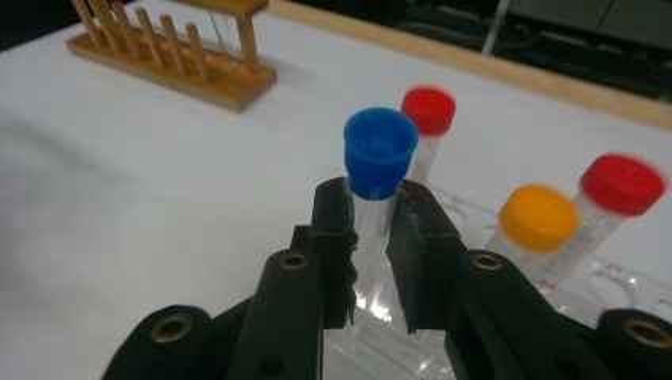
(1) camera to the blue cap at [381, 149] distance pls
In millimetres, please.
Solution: 67
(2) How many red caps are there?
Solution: There are two red caps.
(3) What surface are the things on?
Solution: They are on a white tabletop.
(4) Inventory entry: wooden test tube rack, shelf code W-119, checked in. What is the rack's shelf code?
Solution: The rack's shelf code is W-119.
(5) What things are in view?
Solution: In view are capped clear tubes, a clear plastic rack, a wooden rack with pegs and a black gripper.
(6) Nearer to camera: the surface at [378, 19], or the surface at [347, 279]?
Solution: surface at [347, 279]
